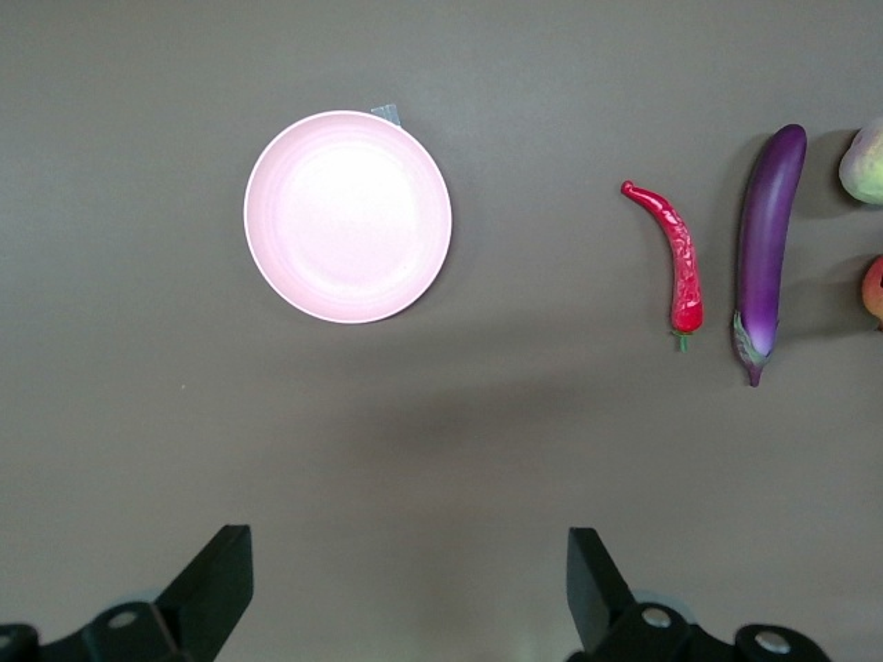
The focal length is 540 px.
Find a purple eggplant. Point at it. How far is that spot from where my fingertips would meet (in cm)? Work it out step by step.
Where the fingertips would meet: at (412, 539), depth: about 16.4 cm
Purple eggplant: at (774, 179), depth: about 48.5 cm
Ahead = object depth - fingertip depth = 48.5 - 16.4 = 32.1 cm
Right of the fingertips: about 31.1 cm
Down from the fingertips: about -20.6 cm
Distance = sqrt(ahead^2 + right^2 + down^2) = sqrt(32.1^2 + 31.1^2 + (-20.6)^2) = 49.2 cm
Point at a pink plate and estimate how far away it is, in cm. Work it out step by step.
Location: (348, 203)
Edges: (347, 112), (347, 322)
Size in the image = 322 - 112 = 210 px
True size: about 19.7 cm
Depth = focal length * true size / size in the image = 540 * 19.7 / 210 = 50.7 cm
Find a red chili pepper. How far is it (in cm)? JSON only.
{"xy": [687, 293], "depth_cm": 52.0}
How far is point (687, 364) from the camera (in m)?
0.556
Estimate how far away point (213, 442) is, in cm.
58.1
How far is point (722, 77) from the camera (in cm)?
49.7
